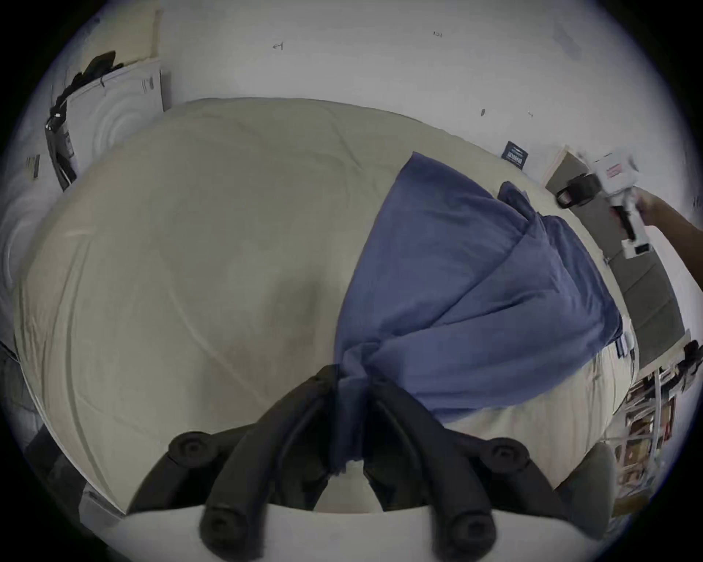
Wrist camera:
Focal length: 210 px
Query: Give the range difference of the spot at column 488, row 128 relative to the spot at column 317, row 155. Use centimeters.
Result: 45
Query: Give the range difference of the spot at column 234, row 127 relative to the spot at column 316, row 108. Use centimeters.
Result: -18
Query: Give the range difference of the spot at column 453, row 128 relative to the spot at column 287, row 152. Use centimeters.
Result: 50
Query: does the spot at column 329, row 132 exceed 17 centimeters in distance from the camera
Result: yes
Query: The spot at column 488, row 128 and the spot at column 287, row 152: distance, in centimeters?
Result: 108
